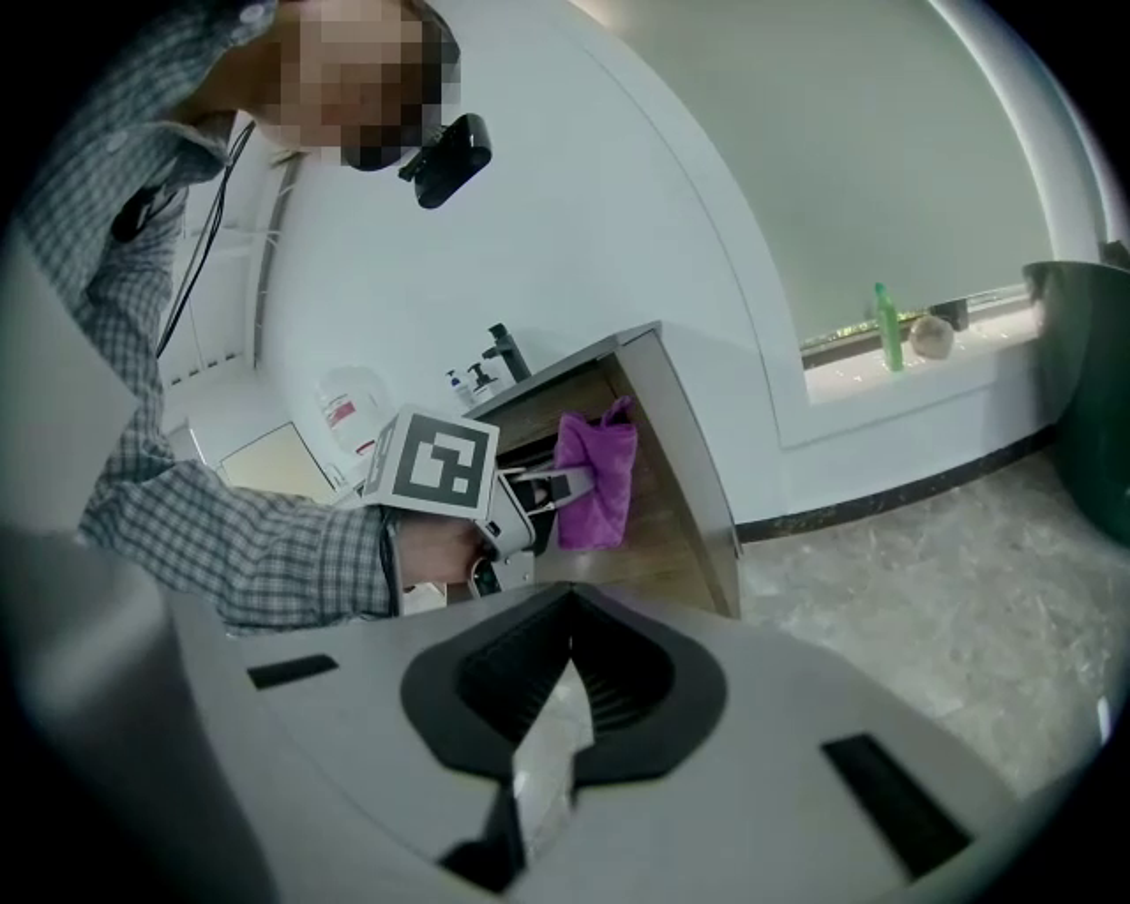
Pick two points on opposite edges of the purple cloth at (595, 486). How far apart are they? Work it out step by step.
Actual size ≈ 12.1 cm
Edge pixels: (595, 426), (595, 548)
Apparent size = 548 − 426 = 122 px
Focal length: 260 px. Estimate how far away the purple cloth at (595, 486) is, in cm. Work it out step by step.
Depth = focal length × actual size / apparent size = 260 × 12.1 / 122 = 25.8 cm
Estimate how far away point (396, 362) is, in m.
1.016
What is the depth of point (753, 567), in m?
0.702
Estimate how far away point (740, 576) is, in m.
0.700
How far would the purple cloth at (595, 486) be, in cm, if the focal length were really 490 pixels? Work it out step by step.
Depth = focal length × actual size / apparent size = 490 × 12.1 / 122 = 48.6 cm
